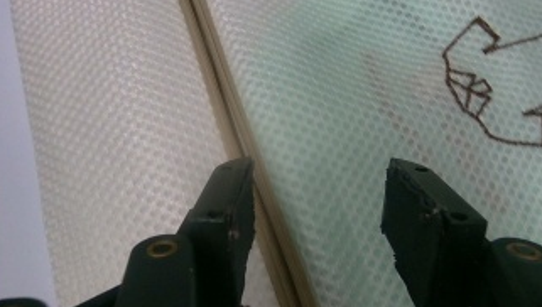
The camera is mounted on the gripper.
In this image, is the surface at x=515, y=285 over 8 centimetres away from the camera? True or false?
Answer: false
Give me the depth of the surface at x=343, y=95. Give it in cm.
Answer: about 15.5 centimetres
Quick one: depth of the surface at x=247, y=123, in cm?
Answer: about 15.0 centimetres
